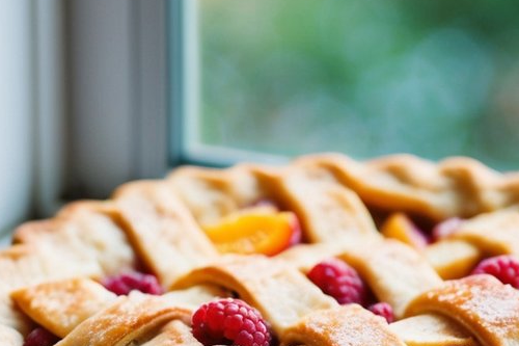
Input: Need to know how long the red raspberry on pie at pixel 231,324 is before moving on. Report lengths in inches. Roughly is fine.
Output: approximately 1 inch
Input: What's the spatial distance between the peach slice at pixel 255,233 and the lattice top pie at pixel 345,333? Report lengths in inches. Roughly is fine.
Output: approximately 4 inches
